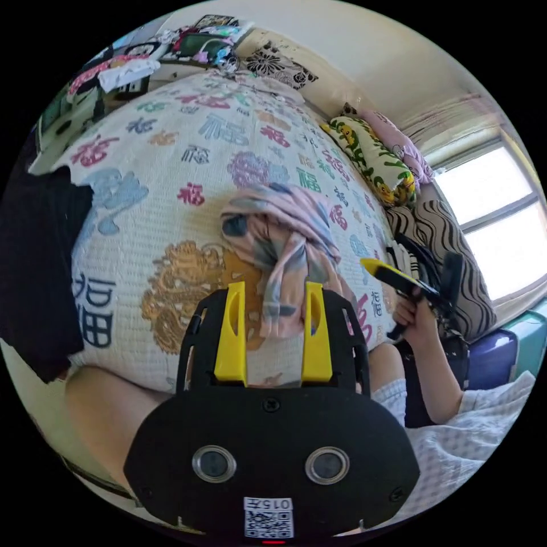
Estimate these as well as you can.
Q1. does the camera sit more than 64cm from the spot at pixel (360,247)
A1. No.

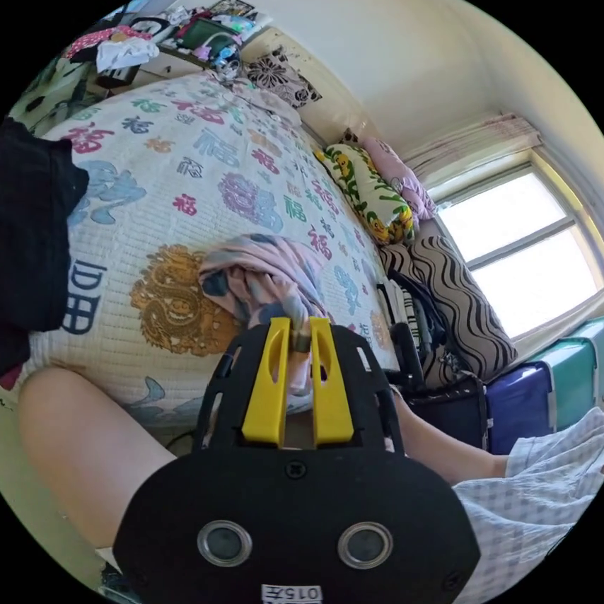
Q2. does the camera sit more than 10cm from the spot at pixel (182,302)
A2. Yes.

